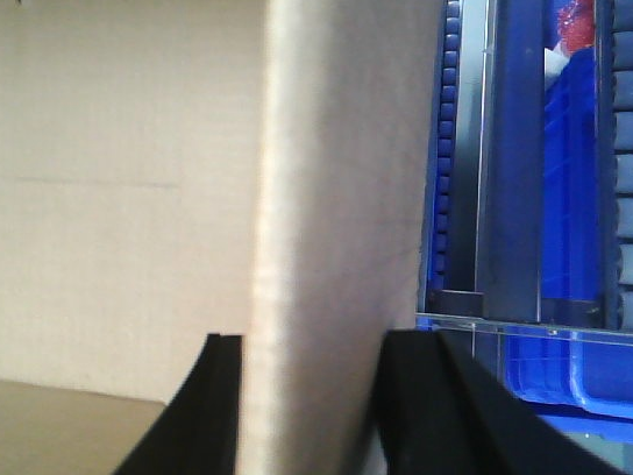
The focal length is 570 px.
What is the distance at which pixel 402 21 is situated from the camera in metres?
0.110

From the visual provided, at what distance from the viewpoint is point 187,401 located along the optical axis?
90 millimetres

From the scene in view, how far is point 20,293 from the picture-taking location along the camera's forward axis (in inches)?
14.10

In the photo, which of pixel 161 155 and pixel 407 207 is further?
pixel 161 155

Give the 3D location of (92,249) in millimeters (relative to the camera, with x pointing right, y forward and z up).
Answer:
(-132, 342, -7)

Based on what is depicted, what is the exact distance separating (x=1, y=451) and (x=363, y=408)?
0.824ft

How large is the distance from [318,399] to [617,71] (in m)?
0.451

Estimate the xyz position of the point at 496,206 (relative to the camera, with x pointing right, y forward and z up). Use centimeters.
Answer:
(13.2, 42.2, 2.3)

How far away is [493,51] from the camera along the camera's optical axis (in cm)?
45.6

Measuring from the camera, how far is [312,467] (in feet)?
0.263

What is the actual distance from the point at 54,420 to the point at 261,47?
230 millimetres

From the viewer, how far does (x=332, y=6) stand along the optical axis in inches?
2.92

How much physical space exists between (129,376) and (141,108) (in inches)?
6.15

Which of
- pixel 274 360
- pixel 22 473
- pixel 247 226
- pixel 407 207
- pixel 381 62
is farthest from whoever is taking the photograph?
pixel 247 226

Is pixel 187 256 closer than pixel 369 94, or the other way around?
pixel 369 94

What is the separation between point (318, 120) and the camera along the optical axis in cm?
7.3

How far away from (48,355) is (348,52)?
1.104ft

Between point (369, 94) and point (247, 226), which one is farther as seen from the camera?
point (247, 226)

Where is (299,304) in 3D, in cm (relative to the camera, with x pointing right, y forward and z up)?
(-0.2, 7.3, -0.8)

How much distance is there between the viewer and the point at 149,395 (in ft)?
1.120

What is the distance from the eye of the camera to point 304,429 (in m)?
0.077

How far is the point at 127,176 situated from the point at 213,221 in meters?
0.060

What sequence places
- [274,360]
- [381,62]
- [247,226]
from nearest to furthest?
[274,360] → [381,62] → [247,226]
